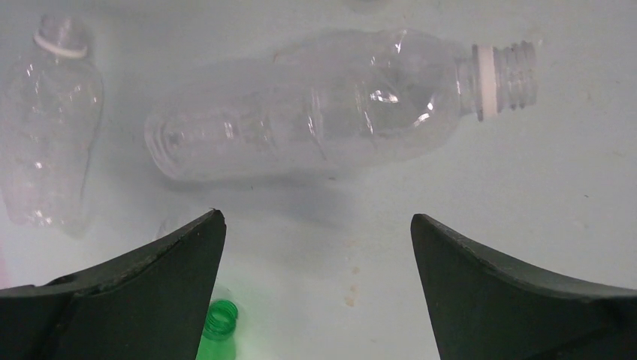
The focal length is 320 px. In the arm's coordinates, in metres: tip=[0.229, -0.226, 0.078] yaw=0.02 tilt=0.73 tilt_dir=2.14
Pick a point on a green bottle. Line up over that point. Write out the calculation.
Green bottle: pixel (218, 334)
Going straight down, the gripper lands at: (362, 180)
Gap right in the picture: about -0.106 m
Gap up in the picture: about -0.132 m
Picture right, in the arm's axes = (cos(yaw), sin(yaw)) = (cos(0.02), sin(0.02)) = (1.000, 0.020)
Picture up, in the arm's axes = (-sin(yaw), cos(yaw)) = (-0.020, 1.000)
Move = gap right * picture right + gap up * picture up = -0.106 * (1.000, 0.020) + (-0.132) * (-0.020, 1.000) = (-0.103, -0.134) m
New position = tip + move = (0.229, -0.226) + (-0.103, -0.134) = (0.126, -0.360) m
Length of the move = sqrt((-0.103)^2 + (-0.134)^2) = 0.169 m
Lined up already (within 0.02 m)? 0.169 >= 0.02, so no
